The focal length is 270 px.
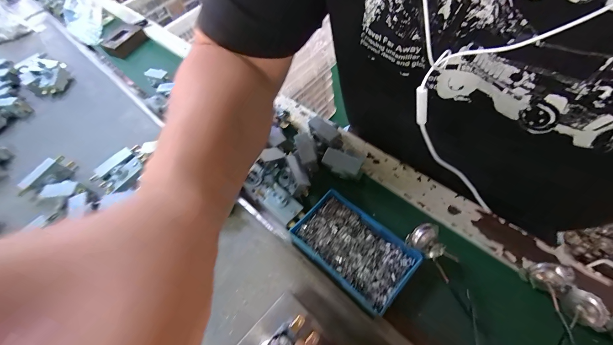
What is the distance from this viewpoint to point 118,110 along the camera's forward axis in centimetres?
43.5

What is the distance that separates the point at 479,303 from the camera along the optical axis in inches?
9.39

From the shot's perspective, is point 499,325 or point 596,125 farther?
point 499,325

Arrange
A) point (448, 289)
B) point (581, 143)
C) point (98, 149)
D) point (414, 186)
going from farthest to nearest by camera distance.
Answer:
point (98, 149) > point (414, 186) > point (448, 289) > point (581, 143)

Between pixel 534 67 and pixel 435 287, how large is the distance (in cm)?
20.3

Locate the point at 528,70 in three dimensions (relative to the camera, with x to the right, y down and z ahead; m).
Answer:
(0.146, -0.067, 0.178)

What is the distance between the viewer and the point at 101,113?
436 millimetres

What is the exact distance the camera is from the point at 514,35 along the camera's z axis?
17.1 cm

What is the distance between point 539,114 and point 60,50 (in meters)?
0.785

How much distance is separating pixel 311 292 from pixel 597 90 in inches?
9.66

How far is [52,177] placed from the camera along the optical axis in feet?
1.145

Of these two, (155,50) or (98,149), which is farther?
(155,50)

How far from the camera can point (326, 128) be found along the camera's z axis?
35.9 cm

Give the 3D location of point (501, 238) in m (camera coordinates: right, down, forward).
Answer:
(0.193, 0.065, 0.268)

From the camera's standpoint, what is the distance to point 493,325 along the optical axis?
22.5 cm

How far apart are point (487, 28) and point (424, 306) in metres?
0.238

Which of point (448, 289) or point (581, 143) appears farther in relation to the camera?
point (448, 289)

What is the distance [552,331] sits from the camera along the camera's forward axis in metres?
0.213

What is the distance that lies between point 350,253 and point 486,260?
130 millimetres

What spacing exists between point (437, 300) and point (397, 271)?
4.7cm

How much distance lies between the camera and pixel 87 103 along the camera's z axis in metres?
0.455

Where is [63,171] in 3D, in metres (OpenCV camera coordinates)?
(-0.326, -0.001, 0.365)

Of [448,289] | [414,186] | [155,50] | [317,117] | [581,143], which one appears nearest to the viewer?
[581,143]
